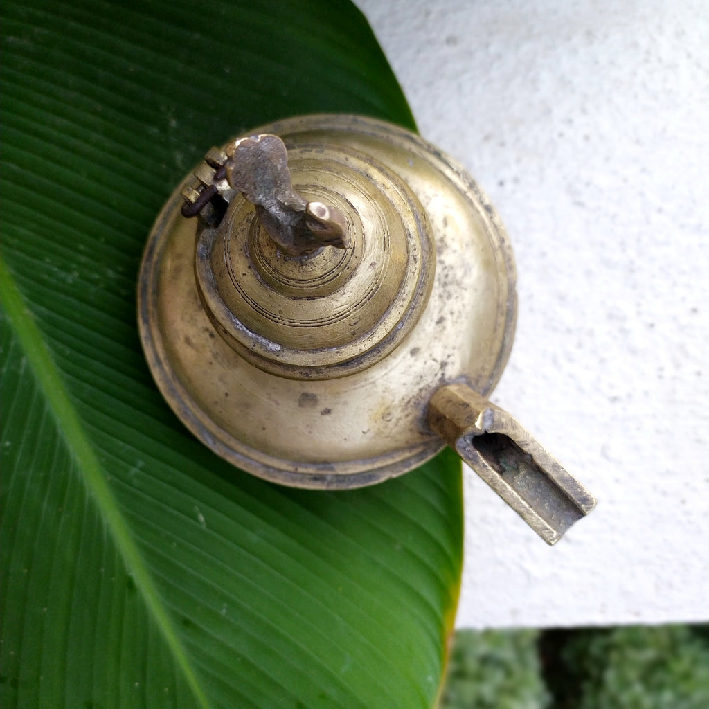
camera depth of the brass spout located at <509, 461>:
8.7 inches.
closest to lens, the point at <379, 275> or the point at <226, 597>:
The point at <379, 275>.
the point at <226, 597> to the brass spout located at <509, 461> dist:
4.3 inches.
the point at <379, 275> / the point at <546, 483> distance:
2.3 inches.
